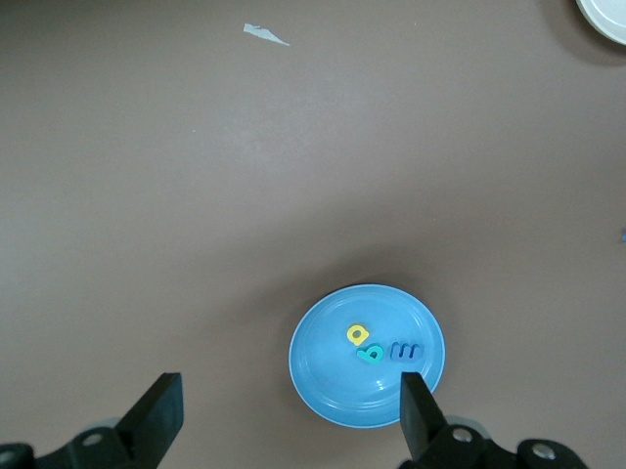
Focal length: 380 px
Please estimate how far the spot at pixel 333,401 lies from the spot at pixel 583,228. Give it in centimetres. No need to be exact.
approximately 39 cm
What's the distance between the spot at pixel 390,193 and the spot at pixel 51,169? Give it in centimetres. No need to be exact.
approximately 41 cm
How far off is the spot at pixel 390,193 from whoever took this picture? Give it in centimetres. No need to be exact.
approximately 46 cm
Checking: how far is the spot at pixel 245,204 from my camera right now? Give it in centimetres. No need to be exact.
approximately 46 cm
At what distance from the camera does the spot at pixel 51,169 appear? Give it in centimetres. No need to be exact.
approximately 45 cm
